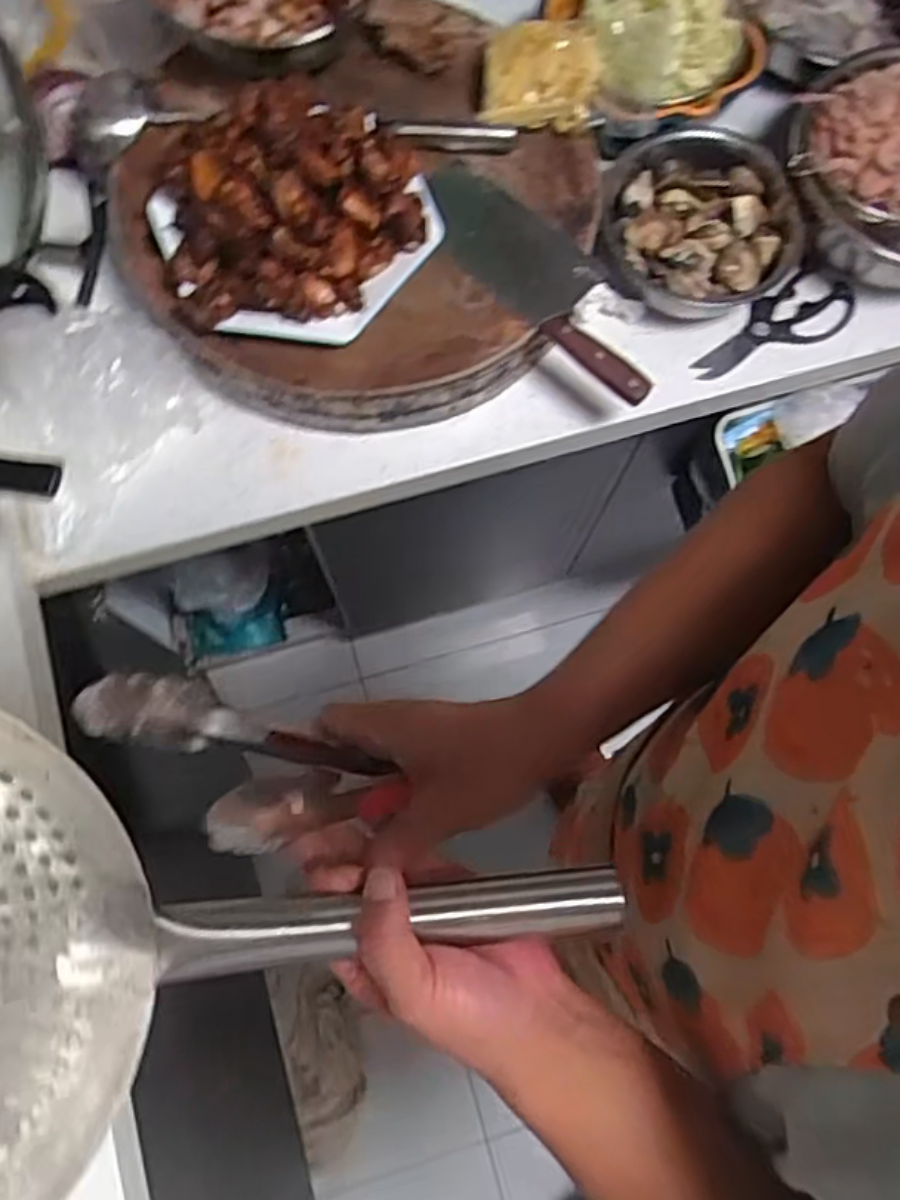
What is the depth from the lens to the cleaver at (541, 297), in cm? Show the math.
Edges: (436, 210), (651, 382)
True span across the view ≈ 26.0 cm
Apparent span = √((651 − 436)² + (382 − 210)²) = 275 px
Focal length ≈ 860 px
Distance from the camera = focal length × true span / apparent span = 860 × 26.0 / 275 = 81.3 cm
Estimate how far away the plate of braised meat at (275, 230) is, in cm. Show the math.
Edges: (145, 222), (444, 222)
True span across the view ≈ 26.4 cm
Apparent span = 444 − 145 = 299 px
Distance from the camera = focal length × true span / apparent span = 860 × 26.4 / 299 = 75.9 cm
